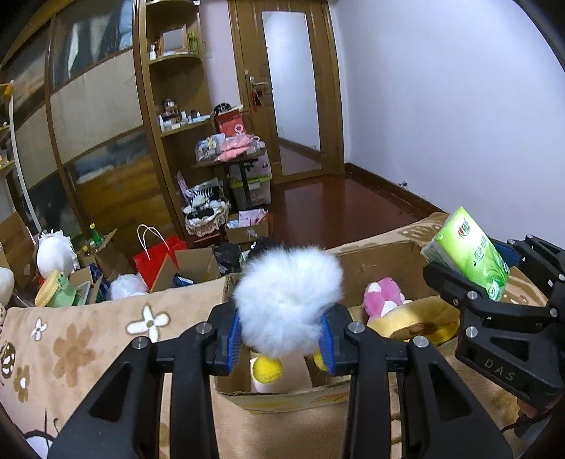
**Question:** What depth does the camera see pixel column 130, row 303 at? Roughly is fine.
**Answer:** roughly 0.35 meters

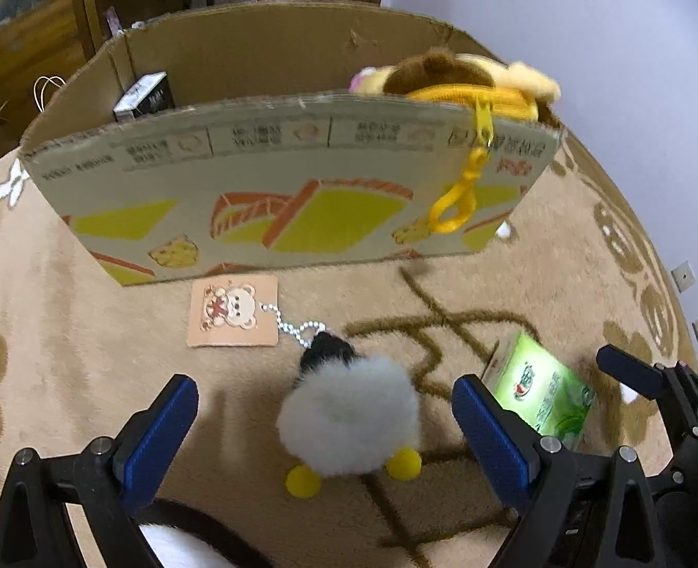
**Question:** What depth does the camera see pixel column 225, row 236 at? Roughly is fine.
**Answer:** roughly 0.14 meters

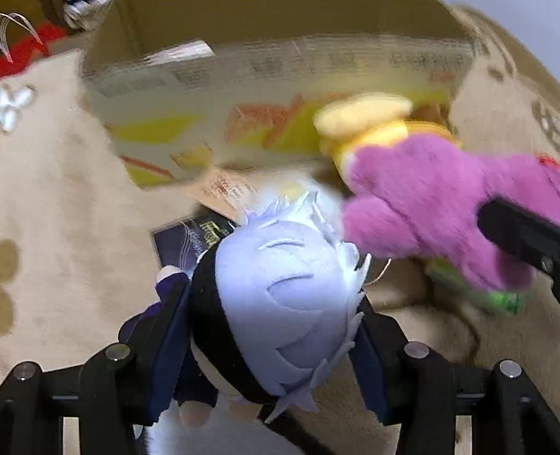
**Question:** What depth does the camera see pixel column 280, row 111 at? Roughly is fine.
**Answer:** roughly 0.20 meters

